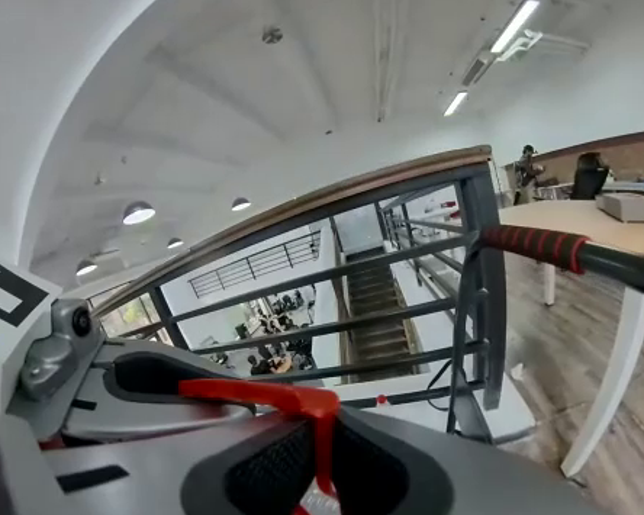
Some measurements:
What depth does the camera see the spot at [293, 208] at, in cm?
62.8 cm.
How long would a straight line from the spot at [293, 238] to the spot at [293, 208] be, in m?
7.054 m.
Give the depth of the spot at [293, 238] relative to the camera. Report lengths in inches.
299.4 in.
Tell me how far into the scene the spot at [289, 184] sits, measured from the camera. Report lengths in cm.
682.0 cm.
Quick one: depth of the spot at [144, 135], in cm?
304.8 cm.
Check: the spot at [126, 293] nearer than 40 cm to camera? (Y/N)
N.
